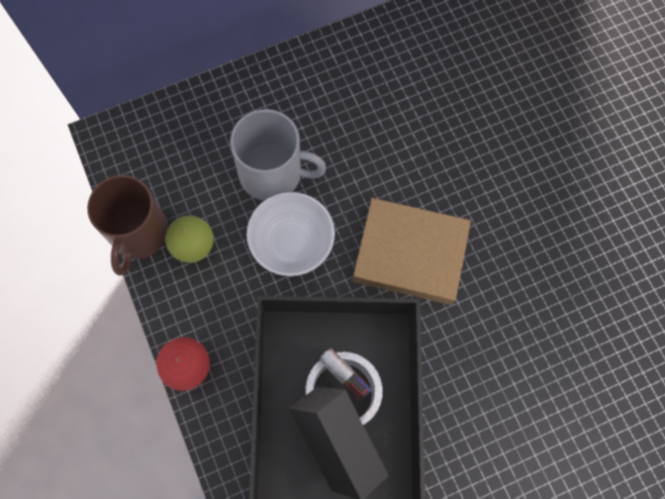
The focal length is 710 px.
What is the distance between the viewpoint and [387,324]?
3.067 feet

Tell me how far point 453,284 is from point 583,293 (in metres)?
0.181

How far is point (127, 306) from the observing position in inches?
73.38

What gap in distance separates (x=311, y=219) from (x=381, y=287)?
0.133 metres

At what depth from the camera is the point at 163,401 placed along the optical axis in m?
1.797

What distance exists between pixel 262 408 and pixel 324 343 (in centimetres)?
11.5

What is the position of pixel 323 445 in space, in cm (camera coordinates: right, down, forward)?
(-1.1, 21.9, 79.1)

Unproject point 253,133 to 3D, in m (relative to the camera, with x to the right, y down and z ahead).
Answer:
(-0.107, -0.158, 0.956)

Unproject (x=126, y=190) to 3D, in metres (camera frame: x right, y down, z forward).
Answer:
(-0.273, -0.078, 0.924)

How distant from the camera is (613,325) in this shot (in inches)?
37.26

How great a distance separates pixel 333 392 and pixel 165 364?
21.5 cm

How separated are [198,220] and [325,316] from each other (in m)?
0.210

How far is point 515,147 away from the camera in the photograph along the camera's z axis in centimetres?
101.6

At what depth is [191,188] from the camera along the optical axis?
0.984 meters

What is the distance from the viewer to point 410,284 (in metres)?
0.923

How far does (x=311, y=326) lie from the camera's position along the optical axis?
0.931 metres

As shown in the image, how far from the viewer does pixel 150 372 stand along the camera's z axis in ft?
5.959

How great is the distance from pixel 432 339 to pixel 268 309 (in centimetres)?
21.9
